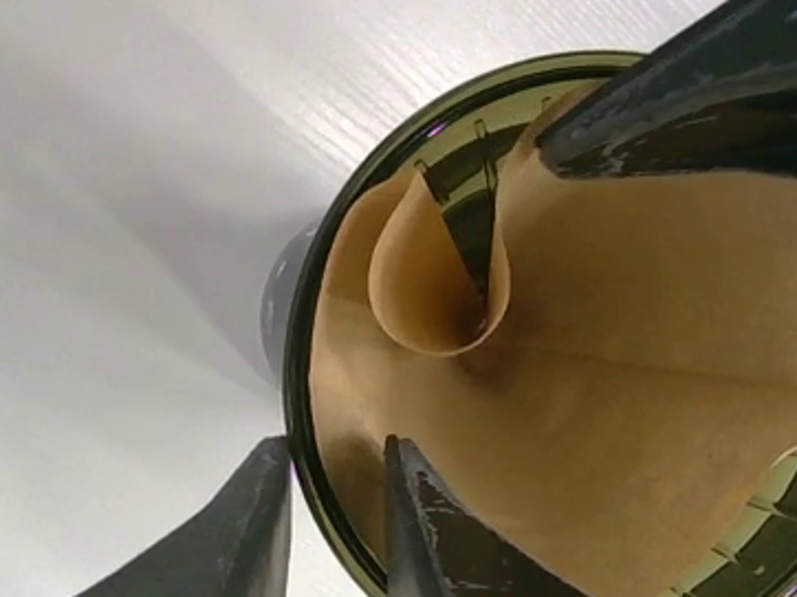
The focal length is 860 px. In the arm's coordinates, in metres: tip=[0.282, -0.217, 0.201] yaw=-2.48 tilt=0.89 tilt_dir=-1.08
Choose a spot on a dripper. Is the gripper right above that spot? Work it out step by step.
Dripper: at (516, 82)
Going straight down, the gripper lands at: (334, 450)
Error right in the image ≈ 0.033 m
Error up in the image ≈ 0.065 m
Image right, in the arm's axes = (cos(yaw), sin(yaw)) = (cos(-2.48), sin(-2.48)) = (-0.789, -0.614)
Image up, in the arm's axes = (-sin(yaw), cos(yaw)) = (0.614, -0.789)
Move = error right × image right + error up × image up = 0.033 × (-0.789, -0.614) + 0.065 × (0.614, -0.789) = (0.014, -0.072) m
Target = tip + move = (0.282, -0.217) + (0.014, -0.072) = (0.296, -0.289) m
Length of the move = √(0.014² + (-0.072)²) = 0.073 m
Lined up (within 0.02 m)? 0.073 ≥ 0.02, so no
